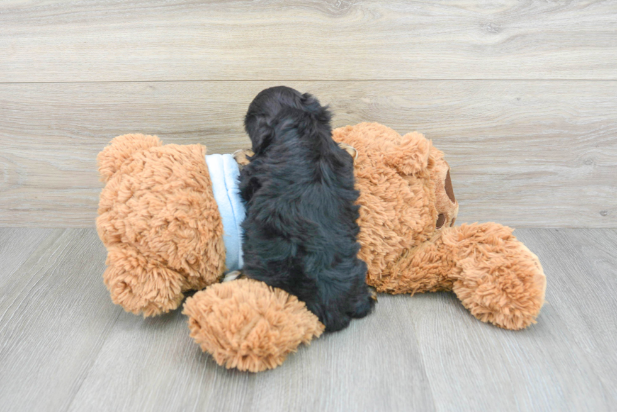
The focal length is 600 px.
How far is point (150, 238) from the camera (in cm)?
59.8
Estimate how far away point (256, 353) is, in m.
0.55
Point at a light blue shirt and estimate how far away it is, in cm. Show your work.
Position in the image: (228, 206)
Endpoints: (221, 155), (236, 270)
Size in pixels = √((236 − 221)² + (270 − 155)²) = 116 px
True size ≈ 12.4 cm
Depth = focal length × true size / size in pixels = 600 × 12.4 / 116 = 64.1 cm
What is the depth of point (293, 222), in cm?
58.1
